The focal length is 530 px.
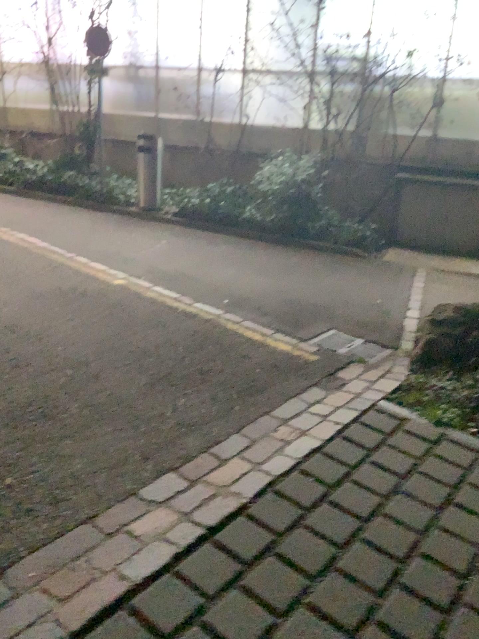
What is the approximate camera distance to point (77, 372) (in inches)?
123

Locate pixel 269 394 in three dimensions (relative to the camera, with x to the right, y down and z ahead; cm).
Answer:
(18, 48, 312)

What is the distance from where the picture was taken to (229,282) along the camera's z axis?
194 inches

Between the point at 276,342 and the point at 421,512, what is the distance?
1.82m

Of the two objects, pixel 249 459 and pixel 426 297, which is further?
pixel 426 297

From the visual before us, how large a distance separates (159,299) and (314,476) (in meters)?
2.48

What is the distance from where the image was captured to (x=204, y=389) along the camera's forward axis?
3104 mm

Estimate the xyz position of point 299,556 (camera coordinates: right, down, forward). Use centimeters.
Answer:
(22, 87, 190)

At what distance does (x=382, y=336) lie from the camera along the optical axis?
4184mm

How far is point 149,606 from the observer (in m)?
1.64

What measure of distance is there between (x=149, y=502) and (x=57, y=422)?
0.77 meters

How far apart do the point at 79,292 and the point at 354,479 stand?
298 centimetres

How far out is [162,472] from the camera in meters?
2.34

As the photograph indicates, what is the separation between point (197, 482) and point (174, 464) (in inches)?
6.6

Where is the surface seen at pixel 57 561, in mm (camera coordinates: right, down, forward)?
(-617, 848, 1818)

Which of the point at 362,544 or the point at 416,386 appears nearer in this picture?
the point at 362,544

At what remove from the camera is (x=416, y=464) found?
8.30ft

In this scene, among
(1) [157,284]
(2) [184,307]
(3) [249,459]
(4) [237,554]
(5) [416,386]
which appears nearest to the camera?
(4) [237,554]

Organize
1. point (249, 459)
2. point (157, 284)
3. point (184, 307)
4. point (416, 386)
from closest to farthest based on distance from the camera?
point (249, 459), point (416, 386), point (184, 307), point (157, 284)

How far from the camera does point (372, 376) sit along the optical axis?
11.4 feet

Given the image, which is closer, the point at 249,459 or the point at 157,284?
the point at 249,459

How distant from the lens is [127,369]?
3.23 meters

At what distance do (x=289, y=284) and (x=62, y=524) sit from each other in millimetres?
3318
